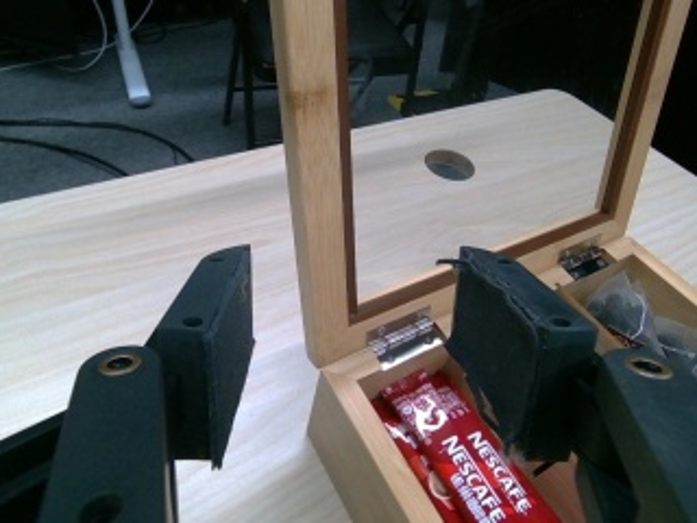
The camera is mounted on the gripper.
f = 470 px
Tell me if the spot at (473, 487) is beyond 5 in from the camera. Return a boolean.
true
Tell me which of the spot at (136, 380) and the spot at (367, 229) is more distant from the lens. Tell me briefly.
Looks like the spot at (367, 229).
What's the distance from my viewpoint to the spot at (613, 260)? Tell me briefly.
Looks like 11.9 in.
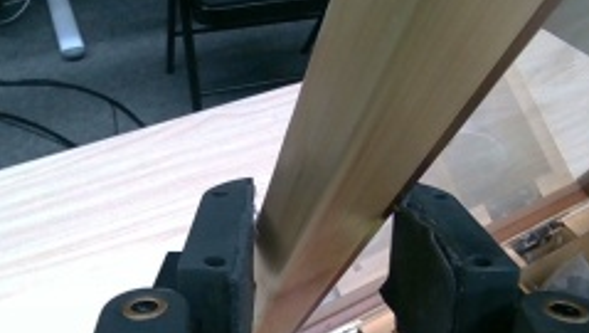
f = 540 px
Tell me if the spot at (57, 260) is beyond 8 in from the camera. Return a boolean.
true
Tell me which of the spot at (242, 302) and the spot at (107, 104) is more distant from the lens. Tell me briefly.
Looks like the spot at (107, 104).
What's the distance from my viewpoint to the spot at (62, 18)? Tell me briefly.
Looks like 67.6 in.
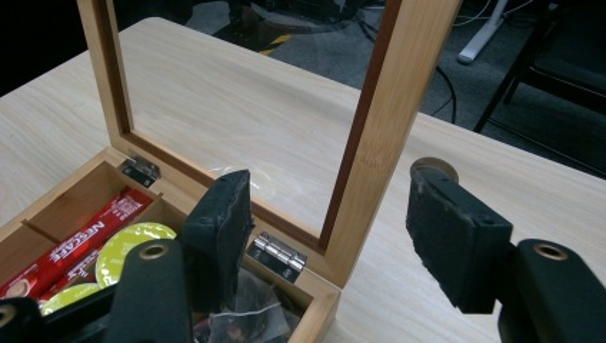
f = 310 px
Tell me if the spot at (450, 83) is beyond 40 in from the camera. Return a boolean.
true
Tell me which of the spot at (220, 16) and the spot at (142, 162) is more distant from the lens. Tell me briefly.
Looks like the spot at (142, 162).
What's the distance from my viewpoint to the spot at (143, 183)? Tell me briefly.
Looks like 9.6 in.
